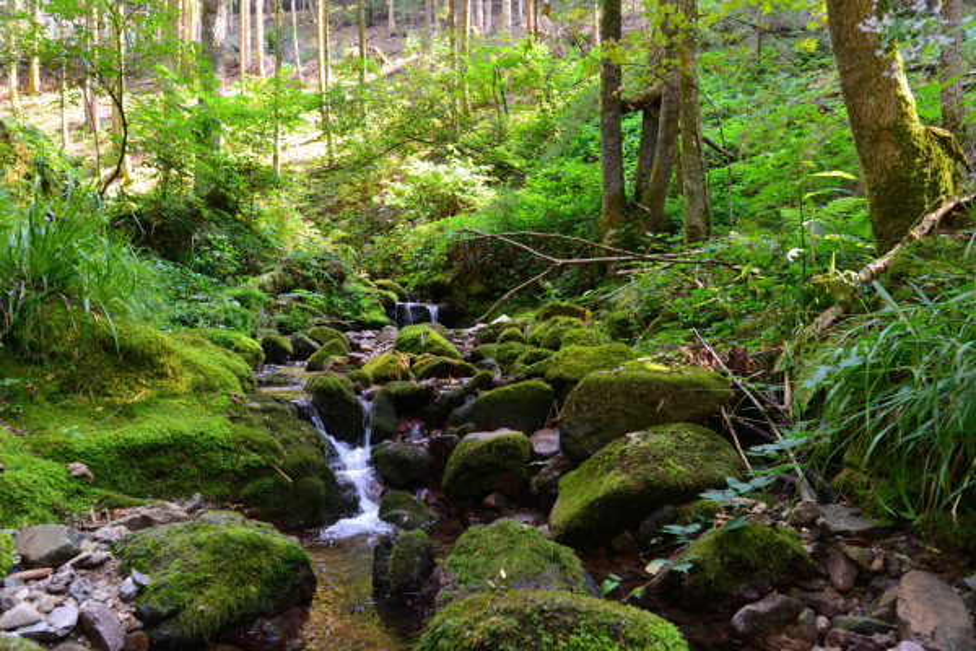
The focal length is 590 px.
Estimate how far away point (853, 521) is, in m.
2.69
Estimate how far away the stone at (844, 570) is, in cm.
250.6
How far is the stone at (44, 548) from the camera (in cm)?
254.2
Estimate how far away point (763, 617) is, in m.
2.44
